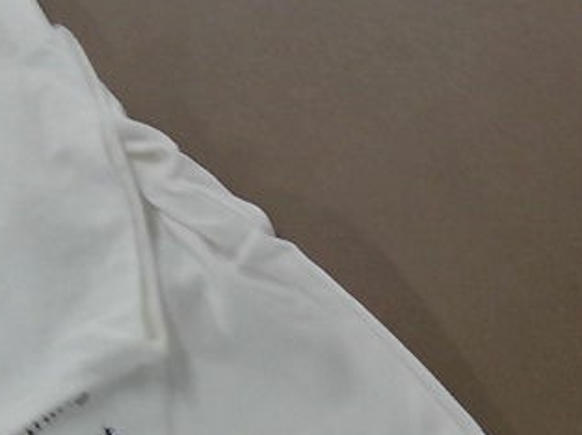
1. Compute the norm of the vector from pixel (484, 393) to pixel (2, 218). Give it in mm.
About 200 millimeters apart.
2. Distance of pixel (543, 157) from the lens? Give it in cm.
29 centimeters or so.
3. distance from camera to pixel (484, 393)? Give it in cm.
Pixel (484, 393) sits about 28 centimeters away.
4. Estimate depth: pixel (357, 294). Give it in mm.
Roughly 300 millimeters.
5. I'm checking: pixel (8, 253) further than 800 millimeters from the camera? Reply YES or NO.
NO
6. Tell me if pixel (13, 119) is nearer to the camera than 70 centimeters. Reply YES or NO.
YES
